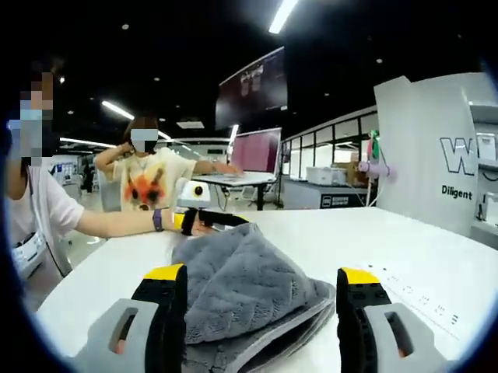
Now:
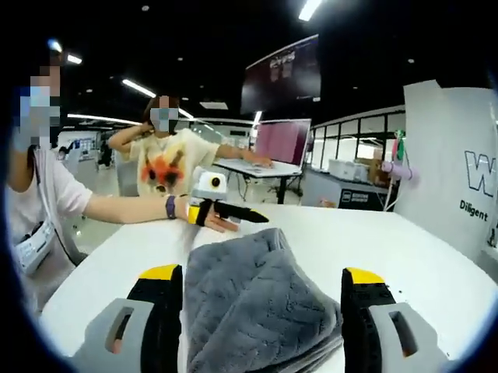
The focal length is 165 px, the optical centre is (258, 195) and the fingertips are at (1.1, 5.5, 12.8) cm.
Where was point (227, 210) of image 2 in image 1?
[211, 218]
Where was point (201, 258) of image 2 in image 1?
[185, 251]
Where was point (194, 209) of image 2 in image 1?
[180, 216]
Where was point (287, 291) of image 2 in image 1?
[257, 258]
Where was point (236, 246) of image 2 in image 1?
[217, 240]
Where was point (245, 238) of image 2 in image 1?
[223, 232]
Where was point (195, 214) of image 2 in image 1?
[180, 220]
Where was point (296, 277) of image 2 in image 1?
[266, 248]
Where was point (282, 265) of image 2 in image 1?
[254, 241]
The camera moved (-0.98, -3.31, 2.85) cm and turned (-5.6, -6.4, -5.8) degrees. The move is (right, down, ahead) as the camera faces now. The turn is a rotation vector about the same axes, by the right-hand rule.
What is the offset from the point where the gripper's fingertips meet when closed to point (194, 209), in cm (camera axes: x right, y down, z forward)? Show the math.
In image 1: (180, 216)
Lens distortion: small
Without the rotation = (180, 216) rotated by (5.6, 6.4, 5.8) degrees = (201, 193)
Parallax in y = 193 - 209 = -16 px
Pixels from centre = 193 - 195 = -2 px
Depth = (focal length * move down - pixels from centre * move ahead) / parallax = (165 * (-3.31) - (-2) * 2.85) / (-16) = (-546.15 - (-5.7)) / (-16) = -540.45 / (-16) = 33.8 cm
Right of the camera: about -13.9 cm
Down from the camera: about 3.1 cm
From the fingertips = (right, down, depth) - fingertips = (-13.9, 3.1, 33.8) - (1.1, 5.5, 12.8) = (-15.0, -2.4, 21.0) cm
Between the fingers? no
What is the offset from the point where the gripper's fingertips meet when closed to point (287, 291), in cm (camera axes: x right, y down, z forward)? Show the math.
In image 1: (257, 258)
Lens distortion: too large to triangulate
Estimated depth: about 12.6 cm
Right of the camera: about 2.6 cm
Down from the camera: about 8.5 cm
From the fingertips = (right, down, depth) - fingertips = (2.6, 8.5, 12.6) - (1.1, 5.5, 12.8) = (1.5, 3.0, -0.2) cm
Between the fingers? no
